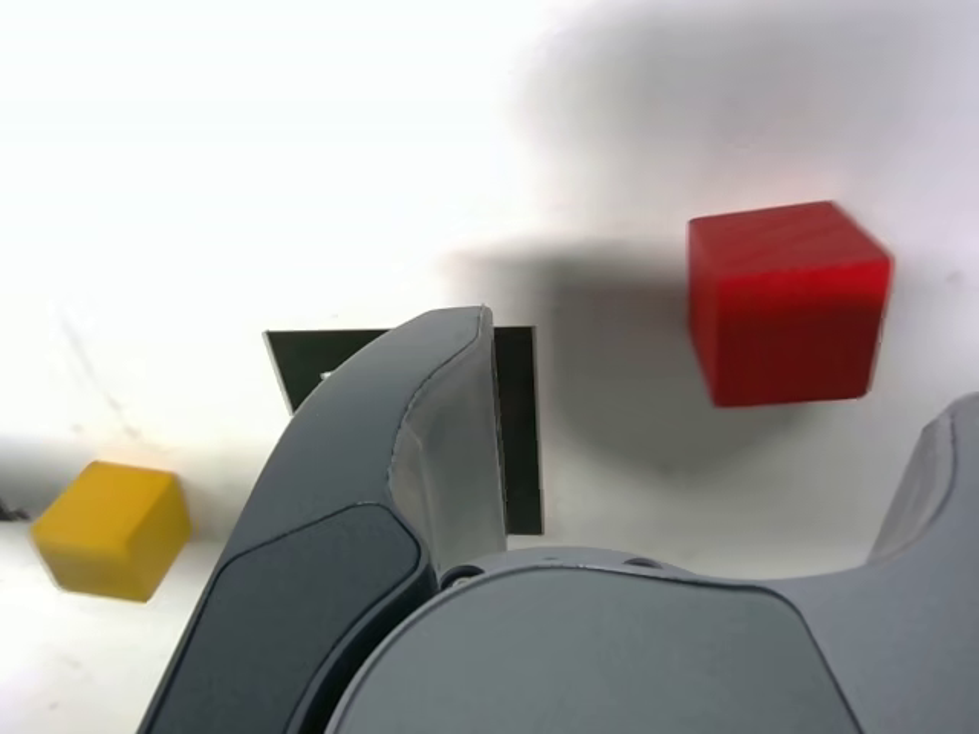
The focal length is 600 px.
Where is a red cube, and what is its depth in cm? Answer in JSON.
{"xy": [790, 282], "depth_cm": 14.2}
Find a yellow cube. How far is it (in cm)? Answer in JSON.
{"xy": [110, 535], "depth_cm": 23.7}
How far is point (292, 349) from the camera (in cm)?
21.9
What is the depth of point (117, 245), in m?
0.202
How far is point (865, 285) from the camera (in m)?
0.141
